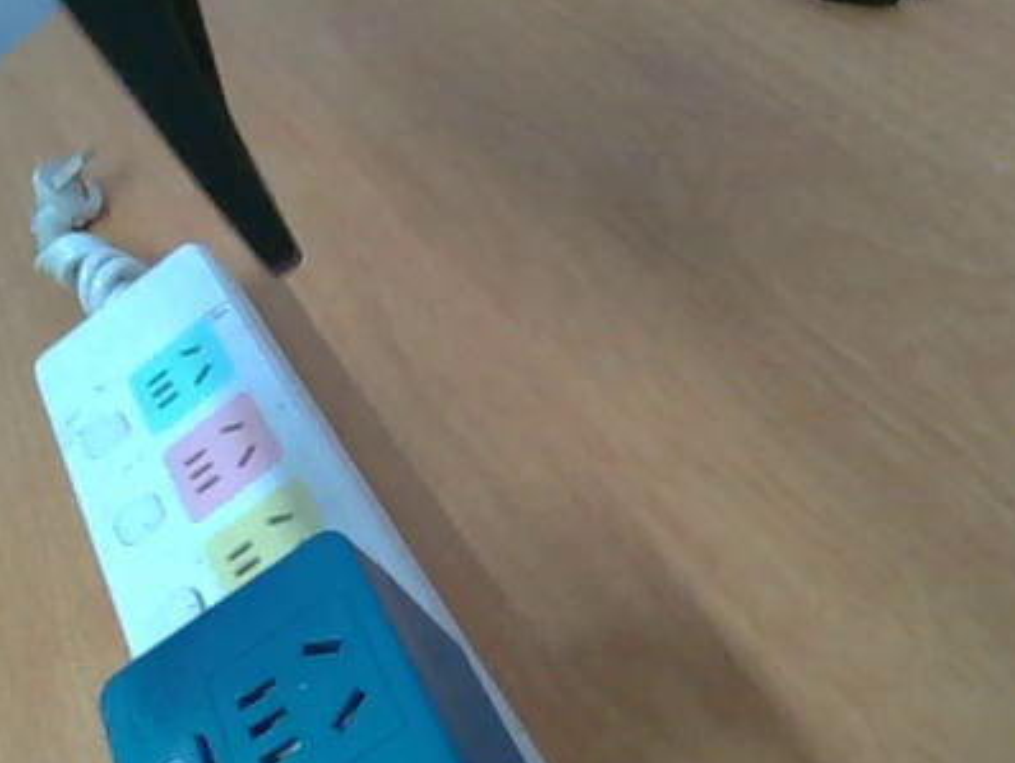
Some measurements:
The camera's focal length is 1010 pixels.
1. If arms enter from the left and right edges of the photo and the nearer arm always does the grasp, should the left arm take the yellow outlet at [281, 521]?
Yes
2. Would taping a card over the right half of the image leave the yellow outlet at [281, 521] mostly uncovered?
Yes
